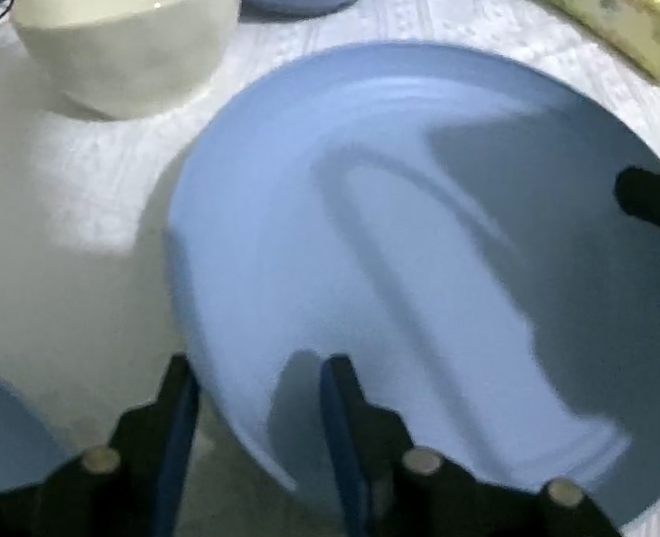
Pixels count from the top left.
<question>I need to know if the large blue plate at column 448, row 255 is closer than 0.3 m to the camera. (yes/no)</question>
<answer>Yes.</answer>
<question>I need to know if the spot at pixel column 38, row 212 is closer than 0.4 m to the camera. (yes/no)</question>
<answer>Yes.</answer>
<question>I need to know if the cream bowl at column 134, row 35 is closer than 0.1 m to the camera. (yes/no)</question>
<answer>No.</answer>
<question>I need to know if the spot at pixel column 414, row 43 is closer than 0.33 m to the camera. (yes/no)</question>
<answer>Yes.</answer>
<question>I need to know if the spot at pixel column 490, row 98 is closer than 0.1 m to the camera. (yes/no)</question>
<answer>No.</answer>
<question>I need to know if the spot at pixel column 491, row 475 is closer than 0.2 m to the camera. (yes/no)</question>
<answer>Yes.</answer>
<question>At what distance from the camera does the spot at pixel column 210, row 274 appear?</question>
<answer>0.138 m.</answer>
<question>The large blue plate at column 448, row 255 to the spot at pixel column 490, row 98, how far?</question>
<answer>0.085 m.</answer>
